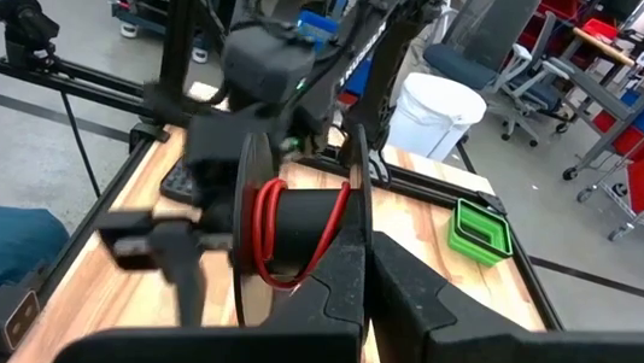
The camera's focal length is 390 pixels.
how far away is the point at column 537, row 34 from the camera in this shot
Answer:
Approx. 3447 mm
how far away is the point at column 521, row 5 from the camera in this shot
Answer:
Approx. 2704 mm
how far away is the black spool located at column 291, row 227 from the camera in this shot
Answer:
Approx. 162 mm
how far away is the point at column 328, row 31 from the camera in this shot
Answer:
Approx. 2276 mm
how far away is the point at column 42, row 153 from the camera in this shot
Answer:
Approx. 1579 mm
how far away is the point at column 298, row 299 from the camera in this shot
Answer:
Approx. 66 mm
